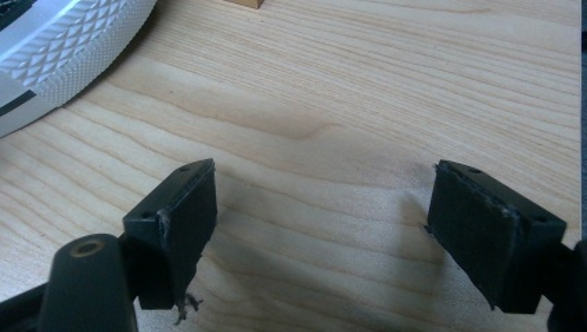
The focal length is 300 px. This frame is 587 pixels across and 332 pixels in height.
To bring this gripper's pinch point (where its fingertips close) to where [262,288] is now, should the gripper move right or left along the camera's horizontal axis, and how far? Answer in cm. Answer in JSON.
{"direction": "left", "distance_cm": 1.8}

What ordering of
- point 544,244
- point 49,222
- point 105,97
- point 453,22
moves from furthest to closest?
point 453,22
point 105,97
point 49,222
point 544,244

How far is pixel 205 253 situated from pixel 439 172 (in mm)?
77

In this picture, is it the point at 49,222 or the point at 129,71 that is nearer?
the point at 49,222

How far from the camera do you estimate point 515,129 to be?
4.75 inches

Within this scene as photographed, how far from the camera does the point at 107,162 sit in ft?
0.377

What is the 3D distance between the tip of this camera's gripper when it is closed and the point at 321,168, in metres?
0.006

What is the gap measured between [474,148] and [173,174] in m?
0.109

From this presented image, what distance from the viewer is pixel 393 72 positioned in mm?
135

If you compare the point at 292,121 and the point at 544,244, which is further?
the point at 292,121

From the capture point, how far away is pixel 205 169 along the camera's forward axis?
0.085m

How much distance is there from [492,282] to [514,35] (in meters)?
0.135

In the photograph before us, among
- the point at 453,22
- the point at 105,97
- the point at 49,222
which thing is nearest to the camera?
the point at 49,222

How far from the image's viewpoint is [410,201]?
0.352ft

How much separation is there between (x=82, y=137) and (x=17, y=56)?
33 millimetres

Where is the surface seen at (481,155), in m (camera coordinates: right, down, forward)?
(0.072, -0.004, 0.115)

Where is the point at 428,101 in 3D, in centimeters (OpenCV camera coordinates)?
(5.7, -2.7, 12.7)

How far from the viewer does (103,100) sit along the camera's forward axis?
12.9 centimetres

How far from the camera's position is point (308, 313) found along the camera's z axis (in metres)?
0.091

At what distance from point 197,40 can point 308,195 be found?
3.75 inches

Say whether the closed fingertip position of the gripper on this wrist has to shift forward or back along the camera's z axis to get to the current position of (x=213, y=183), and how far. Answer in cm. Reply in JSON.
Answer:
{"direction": "back", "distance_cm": 2.3}

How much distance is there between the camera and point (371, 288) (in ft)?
0.309

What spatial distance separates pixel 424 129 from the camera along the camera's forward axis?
4.76 inches

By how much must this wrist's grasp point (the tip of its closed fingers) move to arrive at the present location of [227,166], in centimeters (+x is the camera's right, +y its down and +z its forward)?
(-3.3, -0.6, 0.2)

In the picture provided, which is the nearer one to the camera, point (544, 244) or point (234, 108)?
point (544, 244)

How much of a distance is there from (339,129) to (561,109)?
94 millimetres

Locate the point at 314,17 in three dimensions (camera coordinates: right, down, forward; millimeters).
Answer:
(11, -75, 152)
